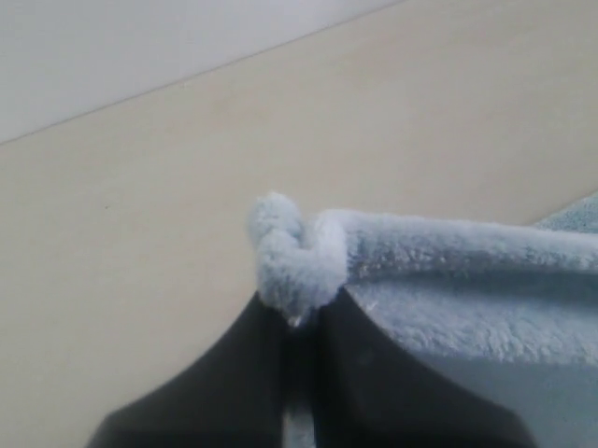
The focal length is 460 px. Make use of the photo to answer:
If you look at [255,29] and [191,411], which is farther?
[255,29]

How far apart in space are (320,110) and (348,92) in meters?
0.04

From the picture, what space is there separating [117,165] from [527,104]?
434 millimetres

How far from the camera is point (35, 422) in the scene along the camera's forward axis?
1.270 ft

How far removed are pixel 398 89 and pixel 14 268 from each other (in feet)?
1.46

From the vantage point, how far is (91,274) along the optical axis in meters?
0.46

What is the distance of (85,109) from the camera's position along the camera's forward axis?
0.59m

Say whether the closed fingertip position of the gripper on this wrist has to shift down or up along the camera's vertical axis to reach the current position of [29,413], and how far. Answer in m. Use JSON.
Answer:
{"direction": "down", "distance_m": 0.146}

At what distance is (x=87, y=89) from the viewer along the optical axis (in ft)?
1.84

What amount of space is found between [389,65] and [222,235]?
9.83 inches

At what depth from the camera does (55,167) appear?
1.872 ft

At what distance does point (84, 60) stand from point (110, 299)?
0.904 ft

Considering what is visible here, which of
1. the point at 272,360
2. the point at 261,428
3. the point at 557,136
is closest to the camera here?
the point at 261,428

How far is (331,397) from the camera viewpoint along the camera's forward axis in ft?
0.24

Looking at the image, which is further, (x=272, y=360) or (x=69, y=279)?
(x=69, y=279)

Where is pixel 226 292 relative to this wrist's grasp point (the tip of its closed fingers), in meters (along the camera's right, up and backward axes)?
(-0.063, -0.046, -0.279)

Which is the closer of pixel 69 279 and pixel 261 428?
pixel 261 428

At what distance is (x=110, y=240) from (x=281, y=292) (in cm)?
41.9

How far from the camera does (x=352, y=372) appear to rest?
6.9cm

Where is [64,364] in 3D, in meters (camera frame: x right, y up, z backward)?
(-0.206, -0.142, -0.410)

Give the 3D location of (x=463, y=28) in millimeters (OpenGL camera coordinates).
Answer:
(174, 183, -485)

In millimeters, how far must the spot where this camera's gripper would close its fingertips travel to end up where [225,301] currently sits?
287

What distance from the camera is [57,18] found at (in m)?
0.48

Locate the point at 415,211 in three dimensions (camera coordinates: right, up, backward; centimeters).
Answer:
(9.8, -0.7, -38.3)

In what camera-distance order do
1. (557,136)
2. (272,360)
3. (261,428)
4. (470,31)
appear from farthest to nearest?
(470,31)
(557,136)
(272,360)
(261,428)

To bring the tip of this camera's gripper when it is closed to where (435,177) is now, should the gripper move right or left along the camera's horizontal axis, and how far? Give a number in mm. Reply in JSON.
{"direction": "right", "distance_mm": 117}

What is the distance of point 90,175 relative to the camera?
54.3 centimetres
